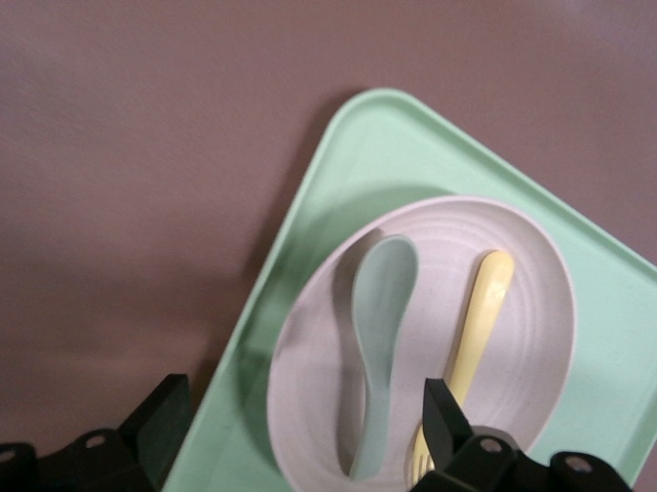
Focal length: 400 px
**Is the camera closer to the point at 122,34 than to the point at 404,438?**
yes

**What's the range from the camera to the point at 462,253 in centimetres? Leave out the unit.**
23.2

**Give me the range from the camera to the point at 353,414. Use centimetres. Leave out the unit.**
22.7

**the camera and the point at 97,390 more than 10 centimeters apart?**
yes

